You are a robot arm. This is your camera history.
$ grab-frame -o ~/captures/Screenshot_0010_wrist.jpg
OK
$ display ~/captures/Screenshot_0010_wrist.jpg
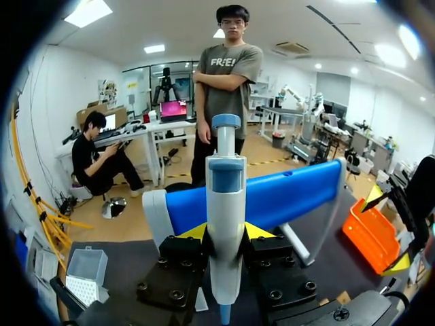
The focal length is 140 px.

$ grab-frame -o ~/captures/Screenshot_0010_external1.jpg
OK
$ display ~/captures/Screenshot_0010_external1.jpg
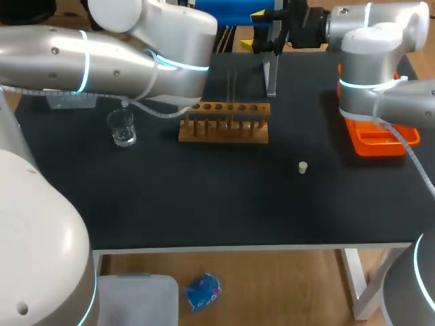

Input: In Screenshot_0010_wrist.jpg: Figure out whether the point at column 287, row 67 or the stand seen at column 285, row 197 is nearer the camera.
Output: the stand seen at column 285, row 197
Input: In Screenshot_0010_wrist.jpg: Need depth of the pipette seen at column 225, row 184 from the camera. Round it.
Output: approx. 3 inches
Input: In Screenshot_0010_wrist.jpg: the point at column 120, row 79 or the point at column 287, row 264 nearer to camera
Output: the point at column 287, row 264
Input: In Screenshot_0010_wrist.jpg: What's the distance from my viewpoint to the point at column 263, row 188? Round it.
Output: approx. 6 inches
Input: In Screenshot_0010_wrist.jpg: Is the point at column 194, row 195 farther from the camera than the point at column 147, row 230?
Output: no
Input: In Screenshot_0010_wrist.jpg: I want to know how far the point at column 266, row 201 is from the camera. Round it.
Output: approx. 6 inches
